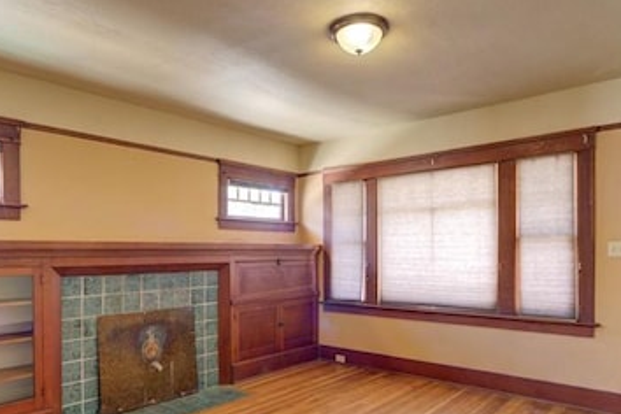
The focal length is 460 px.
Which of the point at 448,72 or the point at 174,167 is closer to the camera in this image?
the point at 448,72

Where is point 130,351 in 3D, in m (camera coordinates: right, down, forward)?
(-1.55, 1.26, 3.80)

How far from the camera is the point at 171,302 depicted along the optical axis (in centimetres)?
422

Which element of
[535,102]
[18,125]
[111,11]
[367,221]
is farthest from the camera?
[367,221]

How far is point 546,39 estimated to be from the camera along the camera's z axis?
10.5 ft

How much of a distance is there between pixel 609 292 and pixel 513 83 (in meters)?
1.88

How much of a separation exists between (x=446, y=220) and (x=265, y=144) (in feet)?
7.49

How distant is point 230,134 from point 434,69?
94.6 inches

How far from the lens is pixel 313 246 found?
562 cm

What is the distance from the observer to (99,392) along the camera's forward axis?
3552 mm

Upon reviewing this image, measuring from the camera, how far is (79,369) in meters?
3.49

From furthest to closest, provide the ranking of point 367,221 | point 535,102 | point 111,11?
point 367,221 > point 535,102 > point 111,11

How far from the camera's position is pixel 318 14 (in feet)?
9.24

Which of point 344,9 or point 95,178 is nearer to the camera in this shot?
point 344,9

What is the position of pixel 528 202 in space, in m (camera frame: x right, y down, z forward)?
(1.97, -0.01, 4.25)

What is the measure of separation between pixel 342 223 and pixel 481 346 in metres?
2.08

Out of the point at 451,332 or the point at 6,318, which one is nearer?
the point at 6,318

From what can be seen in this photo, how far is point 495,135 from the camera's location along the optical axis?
14.7 ft

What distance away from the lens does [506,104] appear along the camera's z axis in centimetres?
444

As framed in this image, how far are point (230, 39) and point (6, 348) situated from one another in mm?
2679

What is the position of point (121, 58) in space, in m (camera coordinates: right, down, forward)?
(-1.34, -1.02, 3.37)

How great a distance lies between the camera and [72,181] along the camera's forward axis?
12.5ft

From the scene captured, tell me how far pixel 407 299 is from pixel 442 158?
4.95 ft
